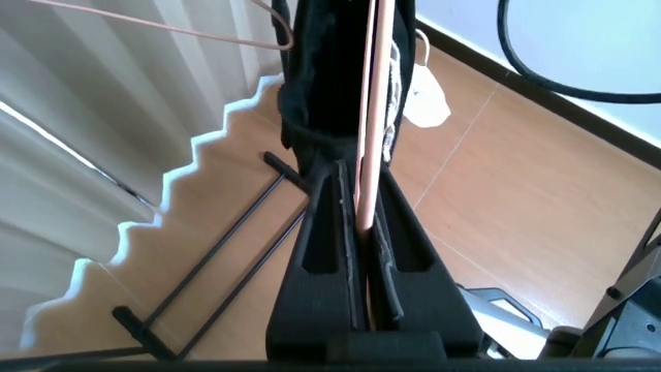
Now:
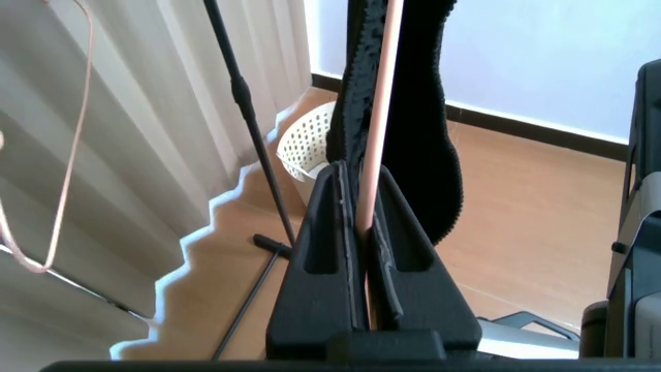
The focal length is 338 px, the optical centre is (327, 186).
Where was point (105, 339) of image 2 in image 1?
[114, 216]
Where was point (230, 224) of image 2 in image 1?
[243, 134]
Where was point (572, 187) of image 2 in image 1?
[592, 181]
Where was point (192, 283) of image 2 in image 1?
[198, 183]
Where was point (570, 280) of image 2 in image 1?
[553, 268]
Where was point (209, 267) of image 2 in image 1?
[216, 171]
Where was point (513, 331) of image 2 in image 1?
[483, 303]
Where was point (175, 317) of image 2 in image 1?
[179, 210]
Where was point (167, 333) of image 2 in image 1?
[171, 222]
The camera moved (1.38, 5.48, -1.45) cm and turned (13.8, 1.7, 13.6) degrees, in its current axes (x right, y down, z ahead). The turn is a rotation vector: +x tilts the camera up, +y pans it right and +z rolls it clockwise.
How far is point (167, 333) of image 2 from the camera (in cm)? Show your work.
Same point in image 1: (171, 222)
Lens distortion: small
Without the rotation = (171, 222) rotated by (-13.8, -1.7, -13.6) degrees = (171, 350)
Parallax in y = 350 - 333 = 17 px
Pixels from centre = 350 - 186 = 164 px
Depth = (focal length * move down - pixels from centre * move ahead) / parallax = (338 * 5.48 - 164 * (-1.45)) / 17 = (1852.24 - (-237.8)) / 17 = 2090.04 / 17 = 122.9 cm
